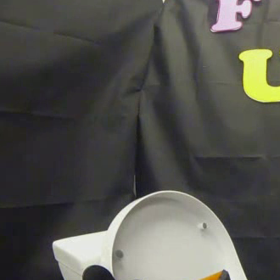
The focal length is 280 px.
How much extra depth does the spot at pixel (175,15) have over the spot at pixel (162,145) in m? Just the number.
0.23

camera to the spot at pixel (90,109) distance pls
(in m) Just the number.
1.23

Let me know the depth of the spot at pixel (163,102). (in m) Just the number.
1.34

Say which is nearer to the lens: the spot at pixel (195,43) or the spot at pixel (77,142).
spot at pixel (77,142)

What's the length of the vector from the spot at pixel (195,43) to the spot at pixel (175,15) in m? Just the number.
0.32

Report the depth value at the spot at pixel (182,19). (in m) Just the number.
1.47

Any idea how far the spot at pixel (77,142) is from the spot at pixel (162,145) in m? Just the number.
0.40

